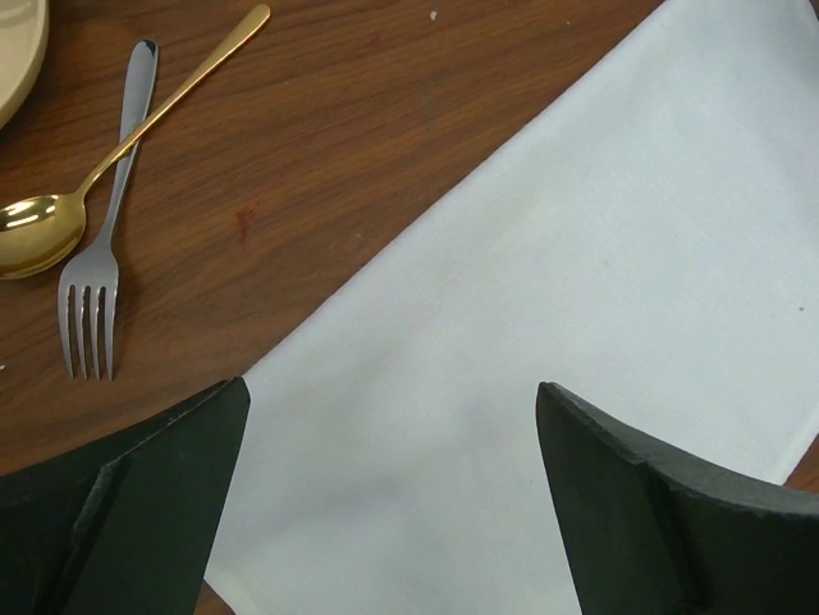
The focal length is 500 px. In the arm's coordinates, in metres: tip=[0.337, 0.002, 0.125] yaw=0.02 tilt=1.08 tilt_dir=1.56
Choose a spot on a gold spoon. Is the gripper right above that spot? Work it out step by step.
Gold spoon: at (41, 227)
Spot straight below the gripper: (384, 410)
Gap right in the image ≈ -0.166 m
Gap up in the image ≈ 0.083 m
Image right, in the arm's axes = (cos(yaw), sin(yaw)) = (cos(0.02), sin(0.02)) = (1.000, 0.020)
Image up, in the arm's axes = (-sin(yaw), cos(yaw)) = (-0.020, 1.000)
Move = gap right * image right + gap up * image up = -0.166 * (1.000, 0.020) + 0.083 * (-0.020, 1.000) = (-0.168, 0.080) m
New position = tip + move = (0.337, 0.002) + (-0.168, 0.080) = (0.169, 0.082) m
Length of the move = sqrt((-0.168)^2 + 0.080^2) = 0.186 m
Lined up (within 0.02 m)? 0.186 >= 0.02, so no
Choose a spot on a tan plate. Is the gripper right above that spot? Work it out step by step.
Tan plate: at (30, 37)
Spot straight below the gripper: (384, 410)
Gap right in the image ≈ -0.192 m
Gap up in the image ≈ 0.192 m
Image right, in the arm's axes = (cos(yaw), sin(yaw)) = (cos(0.02), sin(0.02)) = (1.000, 0.020)
Image up, in the arm's axes = (-sin(yaw), cos(yaw)) = (-0.020, 1.000)
Move = gap right * image right + gap up * image up = -0.192 * (1.000, 0.020) + 0.192 * (-0.020, 1.000) = (-0.196, 0.188) m
New position = tip + move = (0.337, 0.002) + (-0.196, 0.188) = (0.141, 0.190) m
Length of the move = sqrt((-0.196)^2 + 0.188^2) = 0.272 m
Lined up (within 0.02 m)? 0.272 >= 0.02, so no
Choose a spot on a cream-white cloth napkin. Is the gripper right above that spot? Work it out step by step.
Cream-white cloth napkin: at (627, 256)
Spot straight below the gripper: (384, 410)
Gap right in the image ≈ 0.141 m
Gap up in the image ≈ 0.089 m
Image right, in the arm's axes = (cos(yaw), sin(yaw)) = (cos(0.02), sin(0.02)) = (1.000, 0.020)
Image up, in the arm's axes = (-sin(yaw), cos(yaw)) = (-0.020, 1.000)
Move = gap right * image right + gap up * image up = 0.141 * (1.000, 0.020) + 0.089 * (-0.020, 1.000) = (0.139, 0.092) m
New position = tip + move = (0.337, 0.002) + (0.139, 0.092) = (0.476, 0.094) m
Length of the move = sqrt(0.139^2 + 0.092^2) = 0.167 m
Lined up (within 0.02 m)? 0.167 >= 0.02, so no
